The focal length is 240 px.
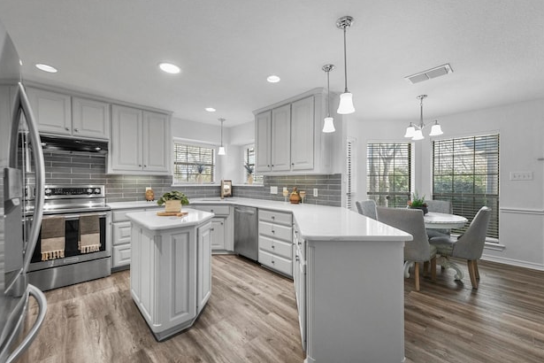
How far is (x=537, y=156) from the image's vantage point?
3431 millimetres

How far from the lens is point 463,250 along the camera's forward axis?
2.80 meters

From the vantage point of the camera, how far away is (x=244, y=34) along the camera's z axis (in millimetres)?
1940

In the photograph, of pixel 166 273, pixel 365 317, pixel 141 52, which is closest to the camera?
pixel 365 317

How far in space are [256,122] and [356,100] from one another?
1.58m

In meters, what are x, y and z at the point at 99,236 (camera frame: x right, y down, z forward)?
(-2.16, 0.69, 3.04)

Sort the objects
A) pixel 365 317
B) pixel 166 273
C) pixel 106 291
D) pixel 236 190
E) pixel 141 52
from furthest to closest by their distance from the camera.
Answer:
pixel 236 190 > pixel 106 291 > pixel 141 52 > pixel 166 273 > pixel 365 317

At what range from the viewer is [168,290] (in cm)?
187

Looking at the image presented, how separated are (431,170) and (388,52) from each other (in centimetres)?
309

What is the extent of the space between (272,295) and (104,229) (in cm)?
228

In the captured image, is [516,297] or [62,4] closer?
[62,4]

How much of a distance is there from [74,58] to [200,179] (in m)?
2.87

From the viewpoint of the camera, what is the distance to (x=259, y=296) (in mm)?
2564

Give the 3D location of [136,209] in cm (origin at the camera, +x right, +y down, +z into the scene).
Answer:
(-189, 39, 340)

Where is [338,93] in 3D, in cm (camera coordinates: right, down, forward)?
(87, -115, 318)

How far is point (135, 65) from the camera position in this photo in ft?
8.17

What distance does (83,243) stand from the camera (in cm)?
293

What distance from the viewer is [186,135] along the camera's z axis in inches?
182

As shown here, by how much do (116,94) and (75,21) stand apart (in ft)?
5.22

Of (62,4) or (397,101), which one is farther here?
(397,101)

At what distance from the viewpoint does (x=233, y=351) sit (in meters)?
1.74

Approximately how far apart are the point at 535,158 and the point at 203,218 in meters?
4.60

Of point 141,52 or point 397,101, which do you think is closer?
point 141,52
